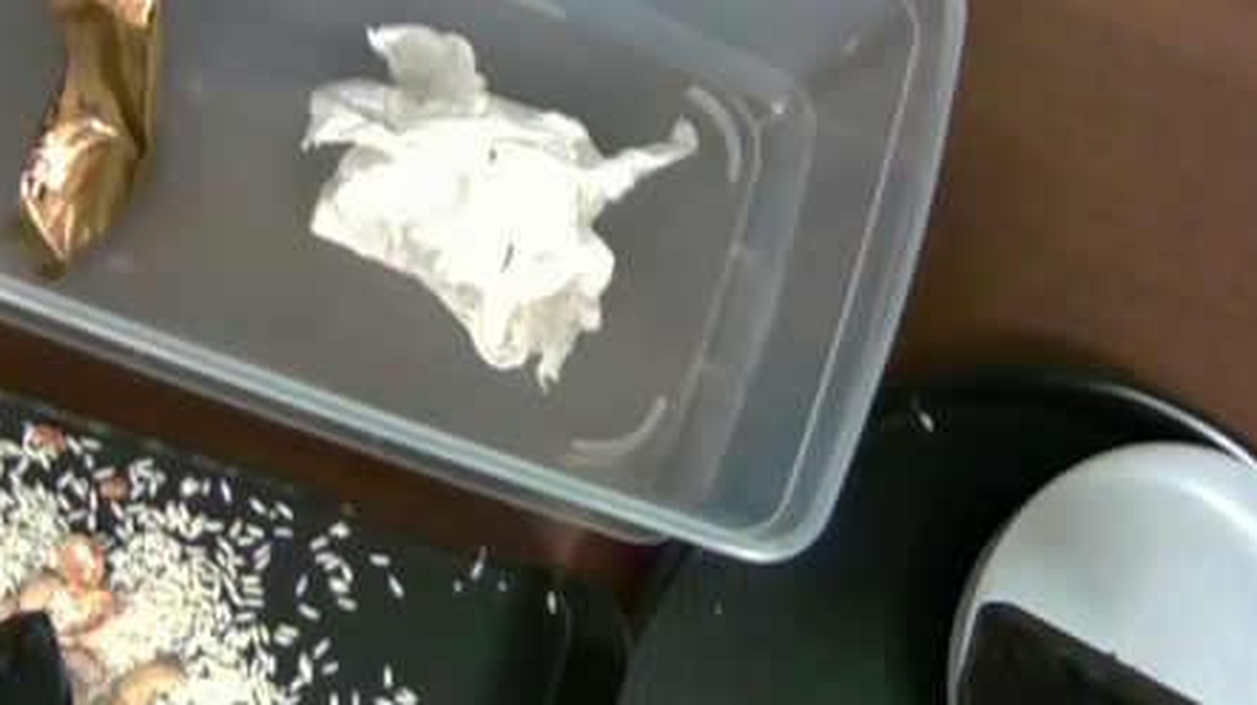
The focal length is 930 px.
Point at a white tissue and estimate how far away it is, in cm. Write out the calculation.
Location: (473, 186)
Endpoints: (317, 94), (612, 255)
Apparent span = sqrt((612 - 317)^2 + (255 - 94)^2) = 336 px
Physical span ≈ 11.0 cm
Depth = focal length * physical span / apparent span = 930 * 11.0 / 336 = 30.4 cm
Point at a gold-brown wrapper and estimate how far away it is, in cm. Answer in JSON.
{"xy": [86, 160], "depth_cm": 28.9}
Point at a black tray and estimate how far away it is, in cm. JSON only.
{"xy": [504, 643], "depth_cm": 32.7}
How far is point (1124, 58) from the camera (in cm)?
41.0
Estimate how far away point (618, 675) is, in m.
0.321
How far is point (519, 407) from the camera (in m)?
0.335
